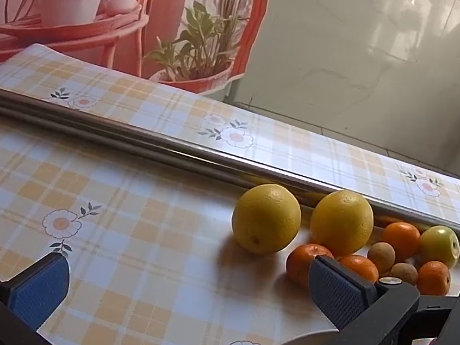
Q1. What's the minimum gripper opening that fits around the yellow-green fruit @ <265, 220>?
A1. 5.6 cm

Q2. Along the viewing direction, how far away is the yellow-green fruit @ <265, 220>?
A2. 30.3 cm

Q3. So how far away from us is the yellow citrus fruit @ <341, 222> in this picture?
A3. 31.9 cm

